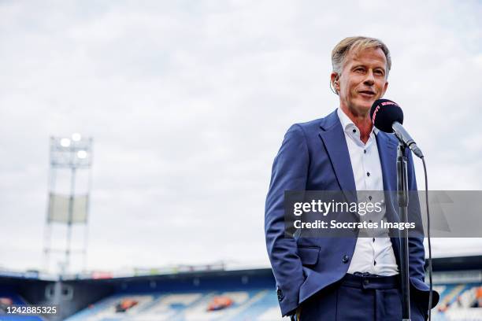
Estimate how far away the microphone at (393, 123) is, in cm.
209.6
